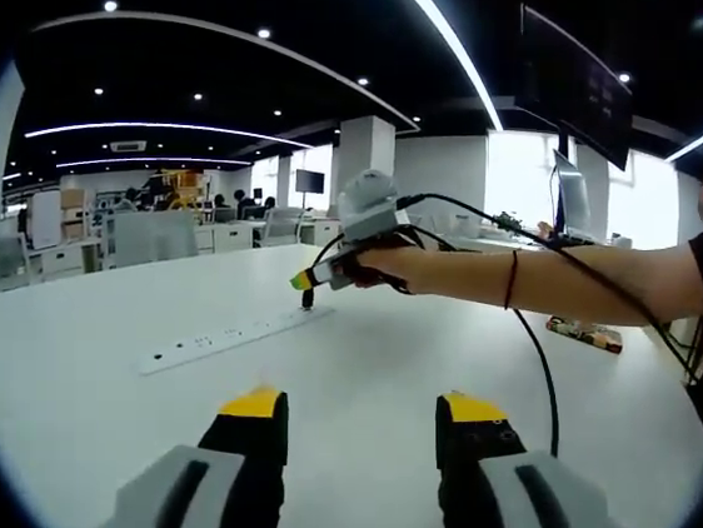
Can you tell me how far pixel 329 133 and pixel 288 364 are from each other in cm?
574.2

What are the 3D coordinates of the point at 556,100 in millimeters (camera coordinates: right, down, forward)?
(552, -450, 449)

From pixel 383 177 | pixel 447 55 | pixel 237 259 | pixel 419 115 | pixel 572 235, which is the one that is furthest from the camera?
pixel 419 115

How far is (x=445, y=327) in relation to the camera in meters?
0.350

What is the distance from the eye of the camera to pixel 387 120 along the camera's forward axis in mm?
4375

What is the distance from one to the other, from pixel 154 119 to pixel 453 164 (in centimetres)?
574.1

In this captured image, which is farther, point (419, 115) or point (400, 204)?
point (419, 115)

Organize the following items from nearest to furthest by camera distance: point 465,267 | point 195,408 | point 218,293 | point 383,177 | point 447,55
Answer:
point 195,408 < point 465,267 < point 383,177 < point 218,293 < point 447,55

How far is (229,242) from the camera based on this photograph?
6.988 ft

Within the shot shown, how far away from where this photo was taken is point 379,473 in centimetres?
12.7

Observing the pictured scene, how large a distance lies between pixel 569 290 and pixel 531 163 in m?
4.519

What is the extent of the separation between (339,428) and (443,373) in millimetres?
126

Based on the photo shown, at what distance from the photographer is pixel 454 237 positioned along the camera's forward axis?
2.096 m

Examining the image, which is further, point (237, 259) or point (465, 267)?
point (237, 259)

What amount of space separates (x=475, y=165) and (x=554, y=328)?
462.8 cm

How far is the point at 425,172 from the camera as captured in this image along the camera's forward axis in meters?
4.780

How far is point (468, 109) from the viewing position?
343.3cm

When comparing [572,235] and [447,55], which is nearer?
[572,235]

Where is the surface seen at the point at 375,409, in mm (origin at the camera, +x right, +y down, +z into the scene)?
(19, 118, 190)

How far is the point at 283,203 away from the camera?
18.450ft

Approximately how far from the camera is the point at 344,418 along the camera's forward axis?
179 millimetres

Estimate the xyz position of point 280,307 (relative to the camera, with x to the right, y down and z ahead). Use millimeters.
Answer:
(-111, 67, 402)

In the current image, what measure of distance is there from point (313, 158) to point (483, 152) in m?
3.508
